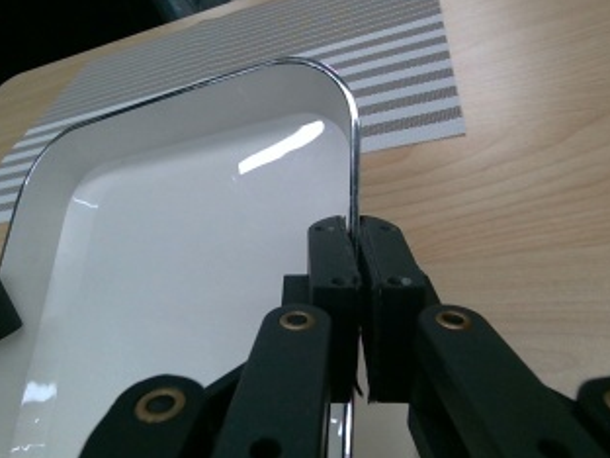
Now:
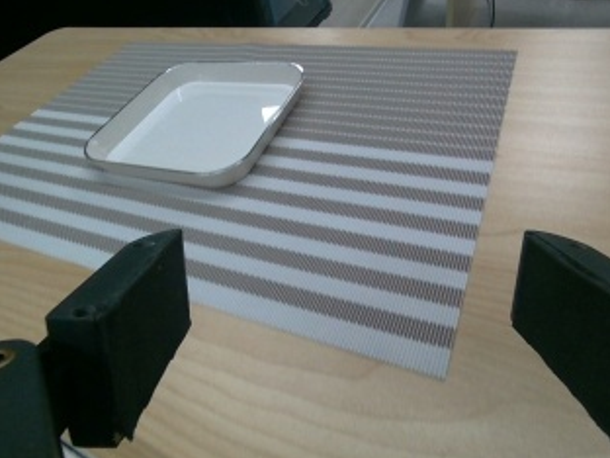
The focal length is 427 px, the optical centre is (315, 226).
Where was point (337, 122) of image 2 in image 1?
[305, 38]
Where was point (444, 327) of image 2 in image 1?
[451, 108]
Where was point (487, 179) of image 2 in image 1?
[442, 25]
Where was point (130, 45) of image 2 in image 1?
[90, 62]
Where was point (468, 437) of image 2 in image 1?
[498, 153]
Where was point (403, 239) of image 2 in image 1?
[396, 78]
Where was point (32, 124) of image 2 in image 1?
[30, 139]
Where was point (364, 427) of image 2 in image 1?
[421, 179]
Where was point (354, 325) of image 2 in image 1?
[384, 134]
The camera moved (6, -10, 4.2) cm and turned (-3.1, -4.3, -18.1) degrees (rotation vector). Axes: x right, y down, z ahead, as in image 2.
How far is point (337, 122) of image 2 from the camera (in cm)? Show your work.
Match in image 1: (305, 38)
Lens distortion: small
With the camera's turn undone = (305, 38) rotated by (3.1, 4.3, 18.1) degrees = (401, 20)
Shift in y = 20 - 122 = -102 px
Pixels from centre = 20 - 226 = -206 px
Depth = (focal length * move down - pixels from centre * move ahead) / shift = (427 * (-10) - (-206) * 4.2) / (-102) = (-4270 - (-865.2)) / (-102) = -3404.8 / (-102) = 33.4 cm
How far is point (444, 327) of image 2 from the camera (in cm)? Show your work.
Match in image 1: (451, 108)
Lens distortion: small
With the camera's turn undone = (451, 108) rotated by (3.1, 4.3, 18.1) degrees = (524, 135)
Shift in y = 135 - 327 = -192 px
Pixels from centre = 135 - 226 = -91 px
Depth = (focal length * move down - pixels from centre * move ahead) / shift = (427 * (-10) - (-91) * 4.2) / (-192) = (-4270 - (-382.2)) / (-192) = -3887.8 / (-192) = 20.2 cm
